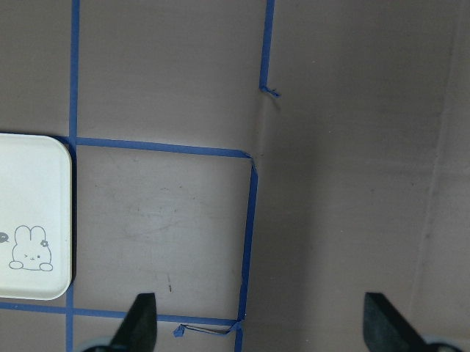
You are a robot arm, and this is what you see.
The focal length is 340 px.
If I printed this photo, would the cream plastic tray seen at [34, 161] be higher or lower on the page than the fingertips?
Higher
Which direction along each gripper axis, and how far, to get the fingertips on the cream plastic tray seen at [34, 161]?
Left 28.0 centimetres, then up 4.5 centimetres, then forward 29.1 centimetres
